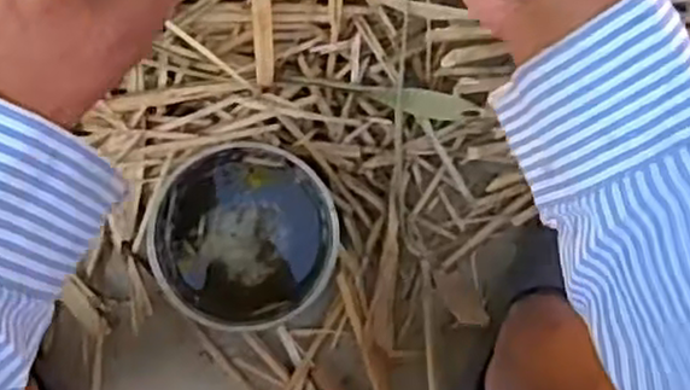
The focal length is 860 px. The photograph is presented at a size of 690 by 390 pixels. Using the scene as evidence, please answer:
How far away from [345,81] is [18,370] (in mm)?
532

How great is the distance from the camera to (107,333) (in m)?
0.804

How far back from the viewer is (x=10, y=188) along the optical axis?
29.5 cm

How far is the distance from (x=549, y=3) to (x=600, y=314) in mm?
130

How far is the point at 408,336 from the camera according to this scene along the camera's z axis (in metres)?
0.848

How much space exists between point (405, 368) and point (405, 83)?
278 millimetres

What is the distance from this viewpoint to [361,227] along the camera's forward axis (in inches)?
32.63

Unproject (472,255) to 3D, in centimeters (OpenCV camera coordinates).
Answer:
(12.4, 5.8, 84.2)

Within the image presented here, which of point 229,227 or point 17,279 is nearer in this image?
point 17,279

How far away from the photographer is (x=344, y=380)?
0.833m

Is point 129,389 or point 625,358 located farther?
point 129,389

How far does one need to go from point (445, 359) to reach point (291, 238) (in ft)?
0.630

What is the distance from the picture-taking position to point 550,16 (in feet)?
1.041

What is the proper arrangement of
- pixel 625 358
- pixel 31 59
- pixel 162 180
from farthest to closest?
pixel 162 180
pixel 625 358
pixel 31 59

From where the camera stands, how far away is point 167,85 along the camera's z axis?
77.7 cm

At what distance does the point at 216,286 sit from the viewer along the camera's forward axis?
811mm

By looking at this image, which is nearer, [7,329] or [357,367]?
[7,329]

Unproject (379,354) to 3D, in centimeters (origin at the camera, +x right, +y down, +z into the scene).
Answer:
(3.2, 15.0, 82.2)

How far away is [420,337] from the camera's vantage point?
84.5cm

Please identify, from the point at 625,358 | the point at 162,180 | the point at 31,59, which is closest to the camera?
the point at 31,59

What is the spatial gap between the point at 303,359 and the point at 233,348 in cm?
6.7

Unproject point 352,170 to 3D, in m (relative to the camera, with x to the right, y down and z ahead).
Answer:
(0.007, -0.023, 0.813)

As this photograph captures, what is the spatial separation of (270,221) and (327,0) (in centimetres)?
21.6
